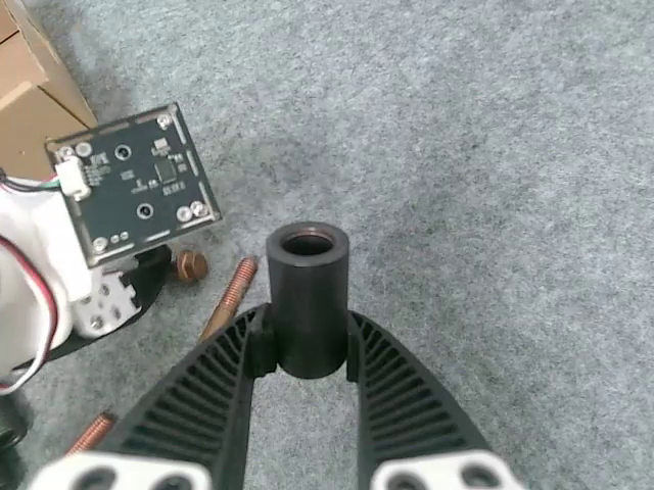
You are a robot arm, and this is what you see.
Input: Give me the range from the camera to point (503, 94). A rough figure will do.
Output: 26cm
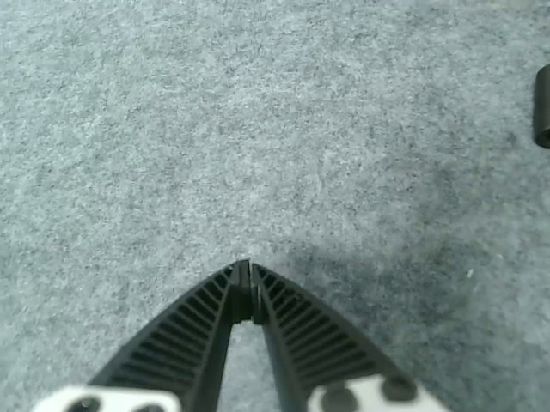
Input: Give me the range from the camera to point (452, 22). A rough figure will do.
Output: 20cm
